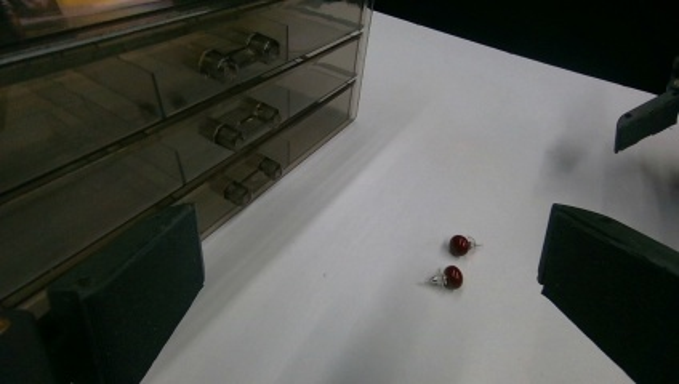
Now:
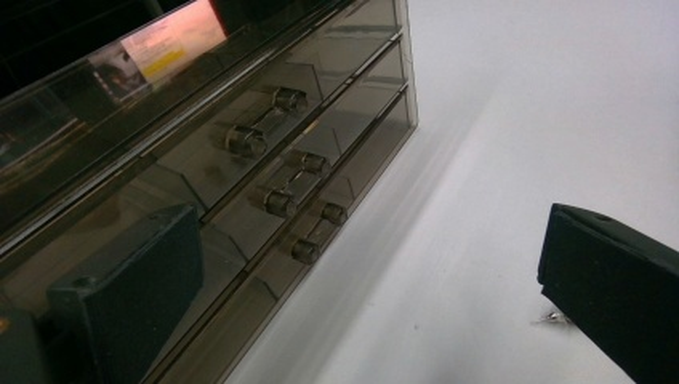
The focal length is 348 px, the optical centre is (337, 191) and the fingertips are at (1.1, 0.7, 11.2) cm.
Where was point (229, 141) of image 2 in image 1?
[203, 60]
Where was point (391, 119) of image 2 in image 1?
[332, 106]
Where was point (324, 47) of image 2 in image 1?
[289, 19]
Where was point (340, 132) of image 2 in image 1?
[293, 95]
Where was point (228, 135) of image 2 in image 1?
[202, 54]
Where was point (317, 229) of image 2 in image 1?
[253, 177]
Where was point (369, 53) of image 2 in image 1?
[326, 40]
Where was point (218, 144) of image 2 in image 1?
[190, 61]
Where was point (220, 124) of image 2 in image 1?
[194, 44]
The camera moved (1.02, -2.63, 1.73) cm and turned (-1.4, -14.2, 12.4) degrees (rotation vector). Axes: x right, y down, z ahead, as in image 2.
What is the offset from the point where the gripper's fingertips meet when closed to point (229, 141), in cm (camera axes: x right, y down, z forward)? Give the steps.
In image 1: (203, 60)
Lens distortion: small
With the camera's turn undone = (203, 60) rotated by (1.4, 14.2, -12.4) degrees = (270, 81)
Shift in y = 81 − 141 = -60 px
Pixels from centre = 81 − 191 = -110 px
Depth = (focal length × move down − pixels from centre × move ahead) / shift = (348 × (-2.63) − (-110) × 1.73) / (-60) = (-915.24 − (-190.3)) / (-60) = -724.94 / (-60) = 12.1 cm
Right of the camera = (x − centre x) × depth / focal length = (229 − 337) × 12.1 / 348 = -3.8 cm
Down from the camera = (y − centre y) × depth / focal length = (141 − 191) × 12.1 / 348 = -1.7 cm
From the fingertips = (right, down, depth) − fingertips = (-3.8, -1.7, 12.1) − (1.1, 0.7, 11.2) = (-4.9, -2.4, 0.9) cm
Between the fingers? no
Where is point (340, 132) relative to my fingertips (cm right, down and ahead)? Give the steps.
In image 1: (293, 95)
Lens distortion: small
With the camera's turn undone = (293, 95) rotated by (1.4, 14.2, -12.4) degrees = (358, 89)
Shift in y = 89 − 132 = -43 px
Pixels from centre = 89 − 191 = -102 px
Depth = (focal length × move down − pixels from centre × move ahead) / shift = (348 × (-2.63) − (-102) × 1.73) / (-43) = (-915.24 − (-176.46)) / (-43) = -738.78 / (-43) = 17.2 cm
Right of the camera = (x − centre x) × depth / focal length = (340 − 337) × 17.2 / 348 = 0.1 cm
Down from the camera = (y − centre y) × depth / focal length = (132 − 191) × 17.2 / 348 = -2.9 cm
From the fingertips = (right, down, depth) − fingertips = (0.1, -2.9, 17.2) − (1.1, 0.7, 11.2) = (-1.0, -3.6, 6.0) cm
Between the fingers? no
